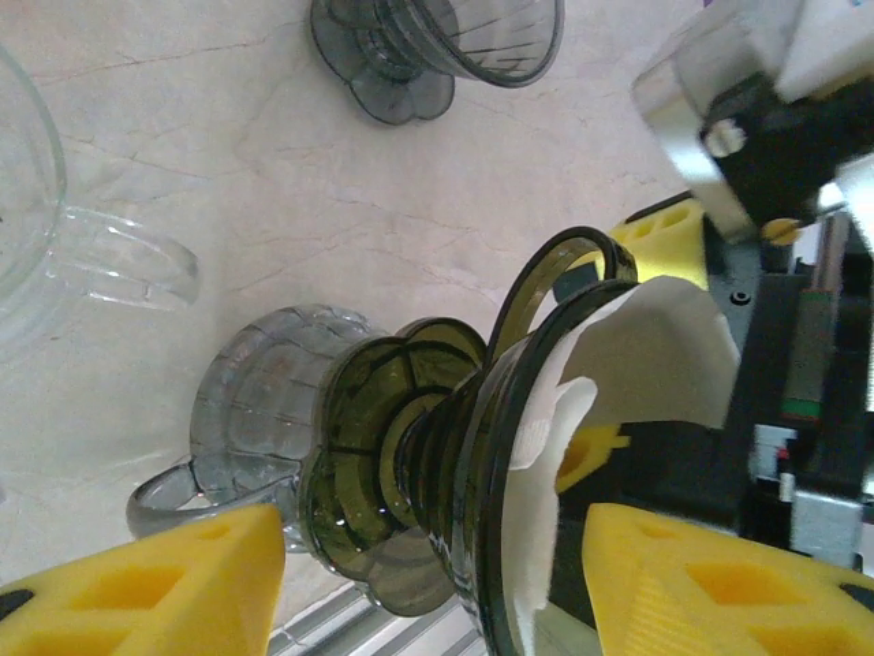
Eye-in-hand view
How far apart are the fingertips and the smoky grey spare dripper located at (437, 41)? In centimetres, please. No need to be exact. About 19 centimetres straight-line.
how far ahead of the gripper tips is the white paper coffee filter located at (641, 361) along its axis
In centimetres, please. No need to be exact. I'd say 5 centimetres.
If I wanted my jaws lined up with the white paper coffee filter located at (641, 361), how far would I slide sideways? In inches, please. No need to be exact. It's 2 inches right.
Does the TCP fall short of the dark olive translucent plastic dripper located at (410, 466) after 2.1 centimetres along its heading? Yes
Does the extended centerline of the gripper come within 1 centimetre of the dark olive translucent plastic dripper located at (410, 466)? No
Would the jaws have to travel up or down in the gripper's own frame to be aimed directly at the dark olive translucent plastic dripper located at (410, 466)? Move the gripper down.
